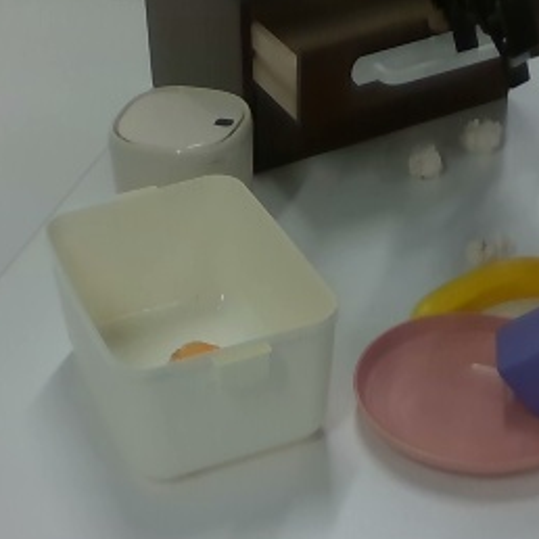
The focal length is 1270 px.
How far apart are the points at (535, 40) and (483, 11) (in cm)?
5.6
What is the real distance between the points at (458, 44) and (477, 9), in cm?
9.8
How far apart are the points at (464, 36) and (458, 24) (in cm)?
1.6
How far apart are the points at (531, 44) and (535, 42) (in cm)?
0.4
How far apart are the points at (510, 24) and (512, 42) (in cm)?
1.7
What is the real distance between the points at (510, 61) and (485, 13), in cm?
4.9
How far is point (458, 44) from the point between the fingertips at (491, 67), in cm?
4.6
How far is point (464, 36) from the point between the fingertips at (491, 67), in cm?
4.7
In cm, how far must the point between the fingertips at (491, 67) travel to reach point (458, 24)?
5.5
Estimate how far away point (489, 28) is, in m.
1.146
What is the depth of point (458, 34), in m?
1.238
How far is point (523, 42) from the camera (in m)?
1.130
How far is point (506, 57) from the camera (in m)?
1.149
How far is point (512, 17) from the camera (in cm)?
111.1
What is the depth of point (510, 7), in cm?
110.6
